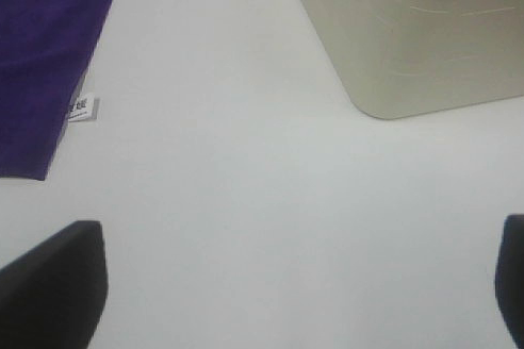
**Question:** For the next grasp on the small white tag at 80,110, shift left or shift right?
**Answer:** left

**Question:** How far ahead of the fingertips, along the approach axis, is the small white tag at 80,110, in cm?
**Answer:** around 30.6cm

